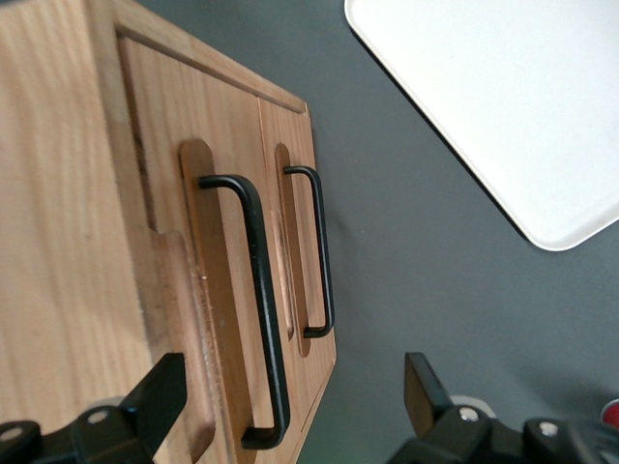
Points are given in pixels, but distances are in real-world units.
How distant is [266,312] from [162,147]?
104 mm

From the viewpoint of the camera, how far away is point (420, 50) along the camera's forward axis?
417 mm

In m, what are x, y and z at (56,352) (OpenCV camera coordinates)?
(-0.134, 0.062, 0.191)

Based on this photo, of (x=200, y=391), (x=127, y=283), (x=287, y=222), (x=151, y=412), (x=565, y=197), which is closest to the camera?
(x=151, y=412)

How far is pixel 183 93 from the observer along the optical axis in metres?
0.206

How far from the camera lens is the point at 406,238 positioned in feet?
1.524

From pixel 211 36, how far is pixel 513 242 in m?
0.453

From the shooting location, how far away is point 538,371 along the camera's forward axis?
0.451 meters

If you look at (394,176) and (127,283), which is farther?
(394,176)

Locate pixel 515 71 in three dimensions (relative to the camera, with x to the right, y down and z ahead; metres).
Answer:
(0.217, -0.174, 0.398)

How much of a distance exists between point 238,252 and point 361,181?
25.4cm

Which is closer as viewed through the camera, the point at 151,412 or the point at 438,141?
the point at 151,412

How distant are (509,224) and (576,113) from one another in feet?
0.440

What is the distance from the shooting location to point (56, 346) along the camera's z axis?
0.191 m

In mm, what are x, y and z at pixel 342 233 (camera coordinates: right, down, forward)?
(37, 1, 485)

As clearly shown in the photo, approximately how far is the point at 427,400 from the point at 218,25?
0.506 m

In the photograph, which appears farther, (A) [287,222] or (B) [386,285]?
(B) [386,285]

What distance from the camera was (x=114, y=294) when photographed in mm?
168

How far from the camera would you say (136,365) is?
171mm

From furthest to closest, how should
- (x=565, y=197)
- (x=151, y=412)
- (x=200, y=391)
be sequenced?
1. (x=565, y=197)
2. (x=200, y=391)
3. (x=151, y=412)

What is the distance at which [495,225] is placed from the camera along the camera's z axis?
1.422ft

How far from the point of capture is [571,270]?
1.381ft

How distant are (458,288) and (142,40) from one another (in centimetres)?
41.6
